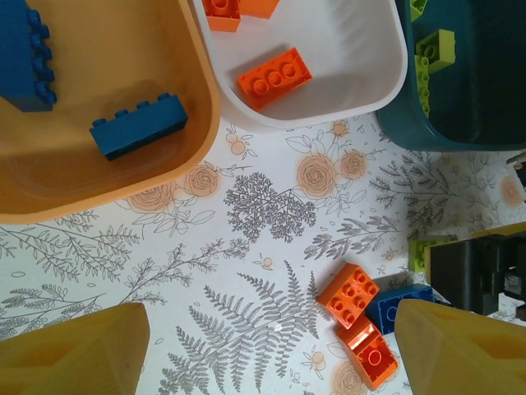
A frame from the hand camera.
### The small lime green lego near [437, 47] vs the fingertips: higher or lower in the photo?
higher

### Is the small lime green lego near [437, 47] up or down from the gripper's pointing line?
up

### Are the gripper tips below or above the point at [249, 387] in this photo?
above

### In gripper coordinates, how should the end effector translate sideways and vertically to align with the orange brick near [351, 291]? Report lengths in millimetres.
right: 73 millimetres, then down: 125 millimetres

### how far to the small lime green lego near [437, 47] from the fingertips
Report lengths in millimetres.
337 millimetres

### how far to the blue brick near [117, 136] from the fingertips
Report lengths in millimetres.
177 millimetres

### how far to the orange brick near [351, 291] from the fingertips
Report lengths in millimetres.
206 millimetres

